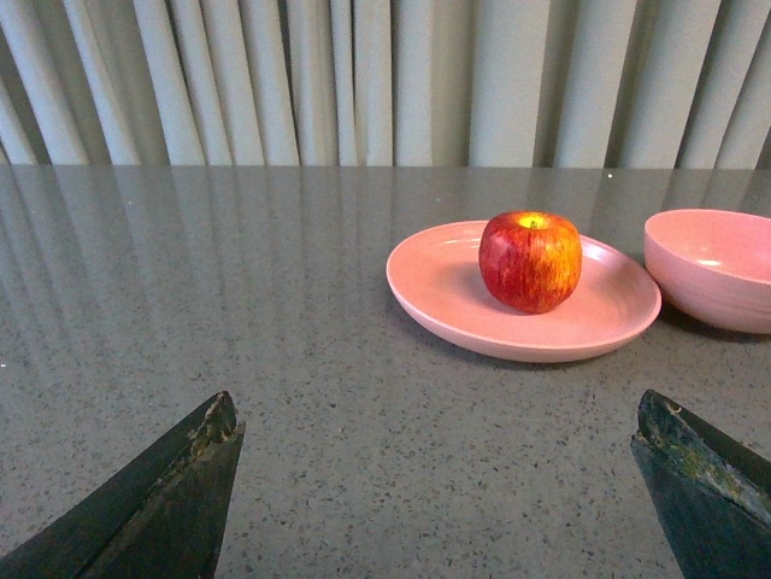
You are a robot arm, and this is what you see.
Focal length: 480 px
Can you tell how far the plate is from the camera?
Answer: ~0.366 m
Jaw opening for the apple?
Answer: ~0.068 m
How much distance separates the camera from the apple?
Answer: ~0.311 m
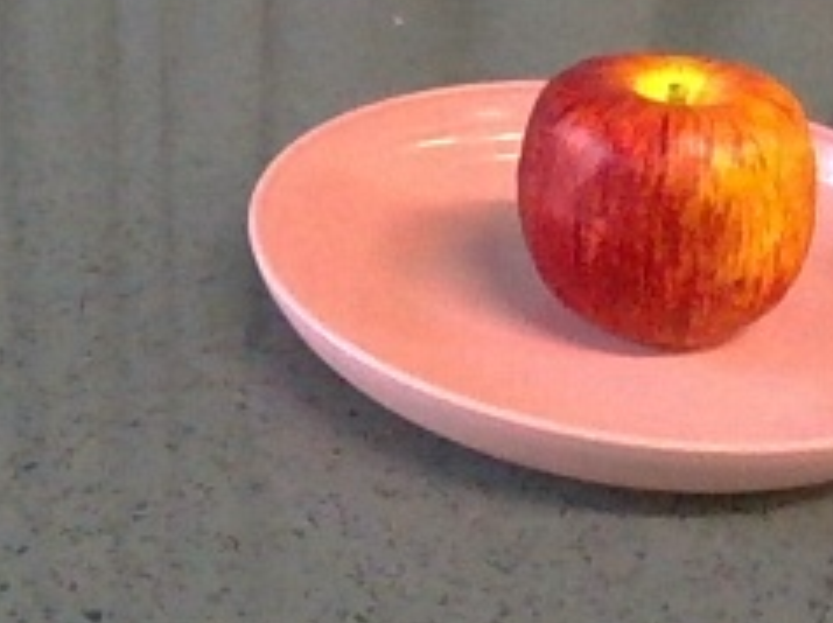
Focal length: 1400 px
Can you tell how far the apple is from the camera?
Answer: ~0.312 m
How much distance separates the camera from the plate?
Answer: ~0.382 m
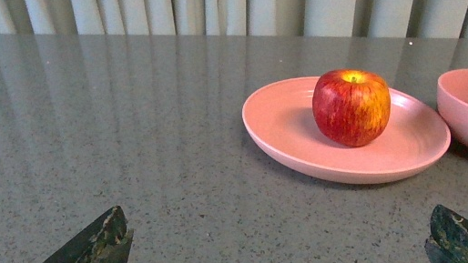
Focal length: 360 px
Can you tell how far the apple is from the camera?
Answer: ~0.310 m
